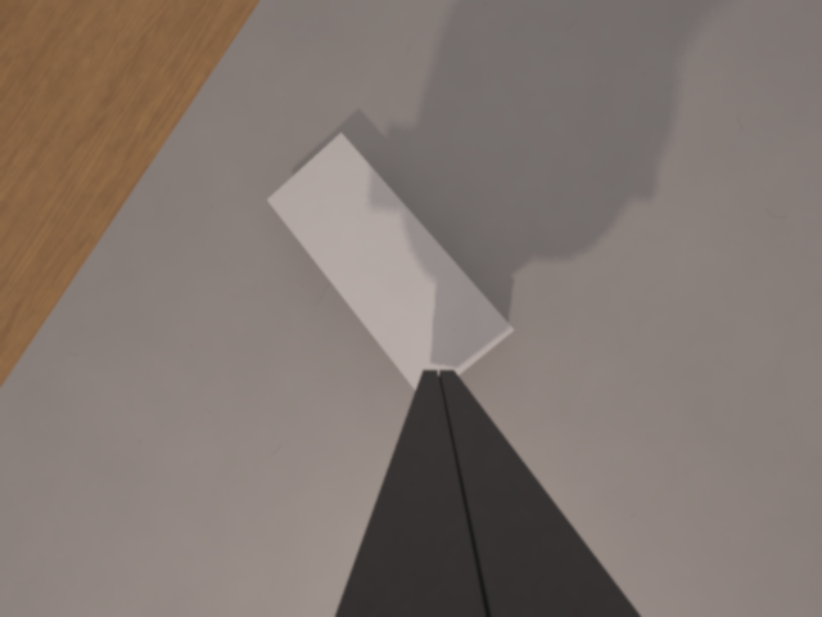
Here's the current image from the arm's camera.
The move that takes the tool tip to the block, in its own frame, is 0.021 meters to the left, 0.040 meters up and 0.040 meters forward.
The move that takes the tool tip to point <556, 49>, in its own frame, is 0.067 meters to the right, 0.145 meters up and 0.098 meters forward.
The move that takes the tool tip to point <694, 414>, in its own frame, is 0.118 meters to the right, 0.025 meters down and 0.021 meters forward.
